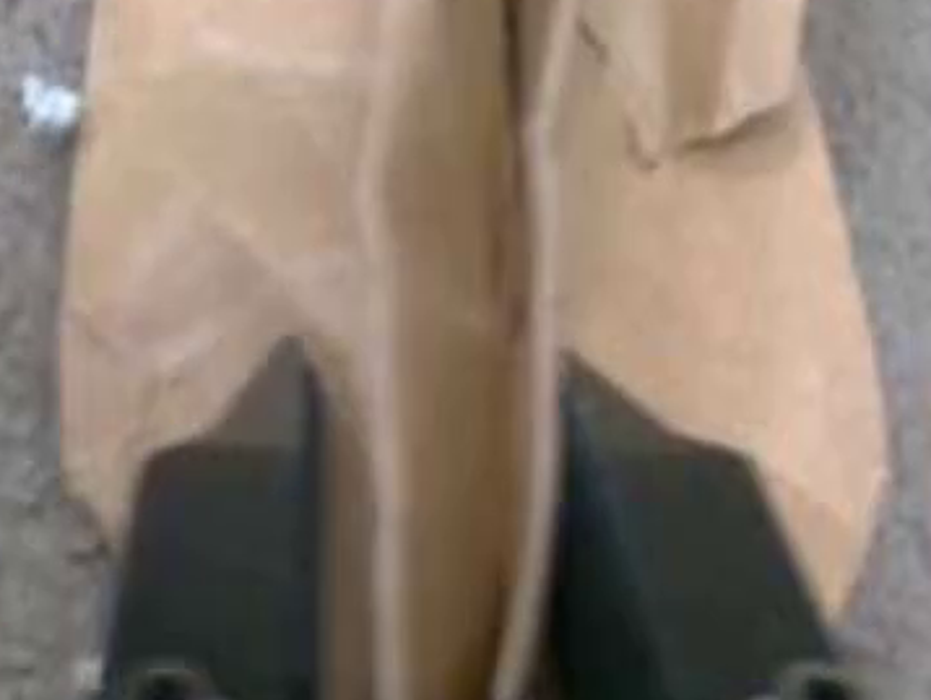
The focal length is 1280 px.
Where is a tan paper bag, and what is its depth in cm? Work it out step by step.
Pixel: (313, 162)
Opposite edges: (61, 346), (869, 346)
Apparent span = 869 - 61 = 808 px
Real span ≈ 8.6 cm
Depth = focal length · real span / apparent span = 1280 · 8.6 / 808 = 13.6 cm
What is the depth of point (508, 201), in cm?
12.8
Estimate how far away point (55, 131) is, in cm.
13.9
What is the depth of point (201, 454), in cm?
10.7
